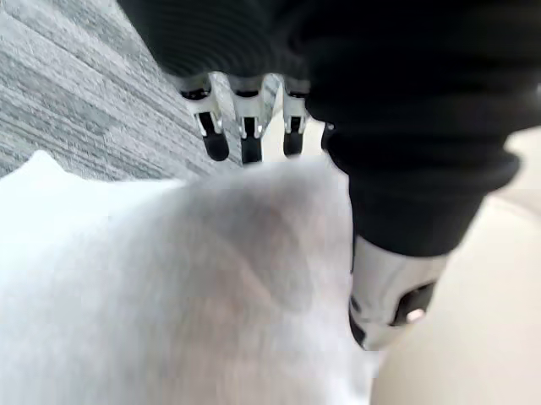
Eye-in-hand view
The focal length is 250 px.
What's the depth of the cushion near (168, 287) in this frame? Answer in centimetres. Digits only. 11.0
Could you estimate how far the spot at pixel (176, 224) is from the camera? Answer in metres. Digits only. 0.139
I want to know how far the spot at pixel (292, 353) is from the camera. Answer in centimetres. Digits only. 10.2
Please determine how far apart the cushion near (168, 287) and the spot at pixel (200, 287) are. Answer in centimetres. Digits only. 1.3
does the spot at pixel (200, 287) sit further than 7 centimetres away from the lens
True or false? true
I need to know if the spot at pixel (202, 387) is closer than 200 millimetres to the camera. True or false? true
